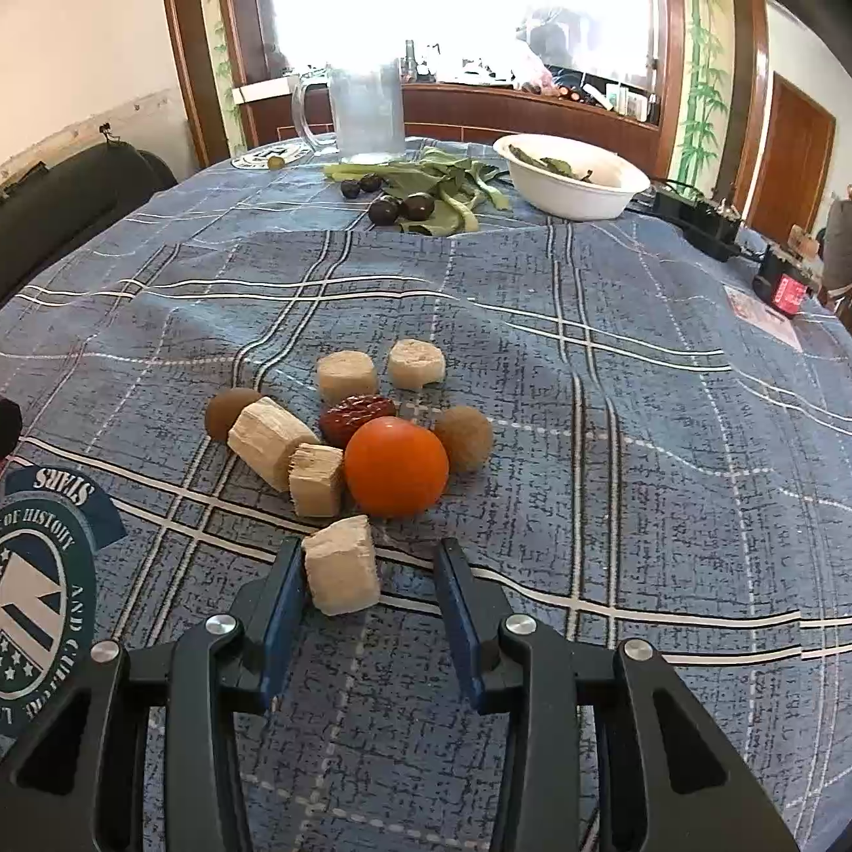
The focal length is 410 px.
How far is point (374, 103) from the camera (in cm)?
30.6
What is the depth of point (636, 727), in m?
0.044
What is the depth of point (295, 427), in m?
0.136
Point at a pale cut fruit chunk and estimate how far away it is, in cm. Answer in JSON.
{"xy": [343, 565], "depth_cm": 10.6}
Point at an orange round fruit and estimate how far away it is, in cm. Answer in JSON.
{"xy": [396, 467], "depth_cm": 12.1}
